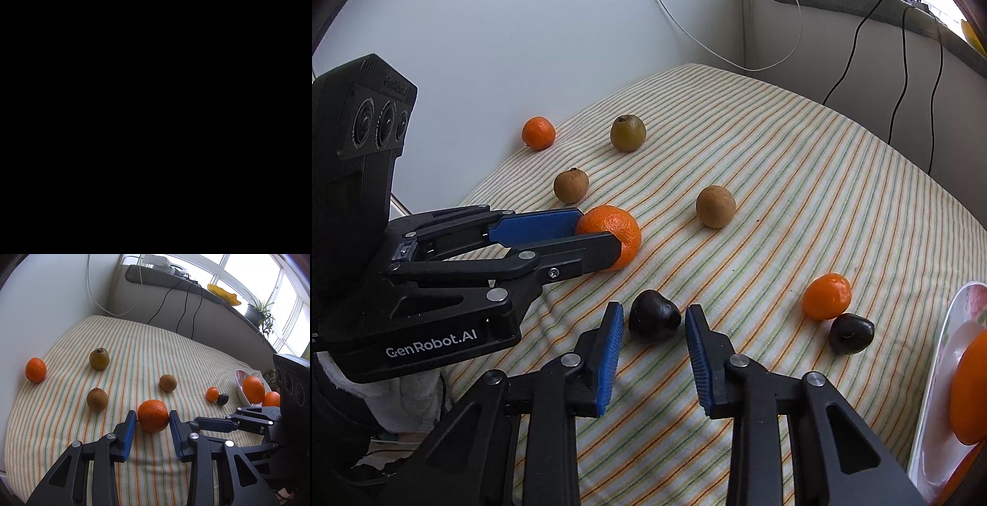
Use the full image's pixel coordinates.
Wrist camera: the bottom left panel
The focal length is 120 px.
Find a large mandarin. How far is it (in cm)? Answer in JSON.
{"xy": [153, 416], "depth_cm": 11.3}
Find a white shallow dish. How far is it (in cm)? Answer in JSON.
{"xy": [239, 378], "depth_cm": 26.6}
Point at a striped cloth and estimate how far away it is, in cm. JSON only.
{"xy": [135, 351], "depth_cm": 22.8}
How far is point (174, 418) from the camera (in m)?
0.105
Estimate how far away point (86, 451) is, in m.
0.063
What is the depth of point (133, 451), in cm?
11.0
